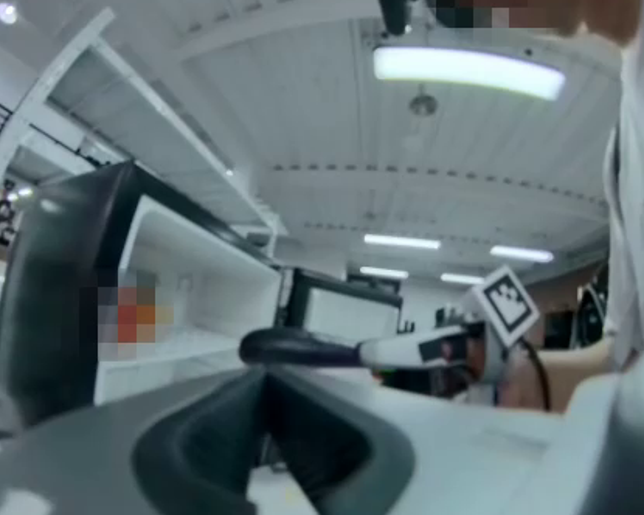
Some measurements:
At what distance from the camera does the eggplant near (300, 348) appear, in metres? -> 0.211 metres
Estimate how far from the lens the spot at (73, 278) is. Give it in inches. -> 4.4 inches
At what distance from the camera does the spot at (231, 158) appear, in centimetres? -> 228.5 centimetres
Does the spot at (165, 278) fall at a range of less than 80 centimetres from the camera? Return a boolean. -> true
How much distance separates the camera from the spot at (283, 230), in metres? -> 4.607 metres
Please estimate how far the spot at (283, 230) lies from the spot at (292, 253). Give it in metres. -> 0.935 metres
